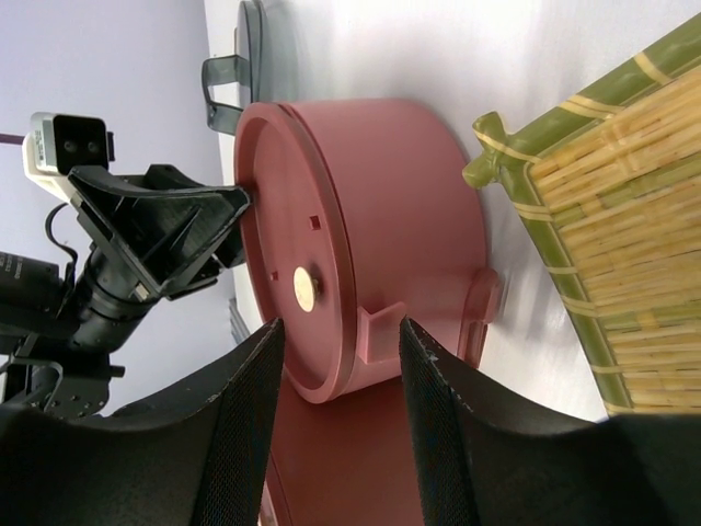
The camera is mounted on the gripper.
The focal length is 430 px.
Is the surface at column 523, row 408 nearer to the camera than the surface at column 259, row 338, or the other way round? Reply in plain English.
Of the surface at column 259, row 338 and the surface at column 523, row 408, the camera is closer to the surface at column 523, row 408.
At what distance from the camera does the surface at column 502, row 39 appear, in cm? Reply in plain English.
By my estimate, the surface at column 502, row 39 is 15.3 centimetres from the camera.
Determine whether the surface at column 50, row 67 or the surface at column 387, row 247 is closer to the camera. Reply in plain English.
When the surface at column 50, row 67 and the surface at column 387, row 247 are compared by distance to the camera, the closer is the surface at column 387, row 247.
What's the camera's distance to the surface at column 478, row 239, in cm? Reply in plain English.
The camera sees the surface at column 478, row 239 at a depth of 17.1 centimetres.
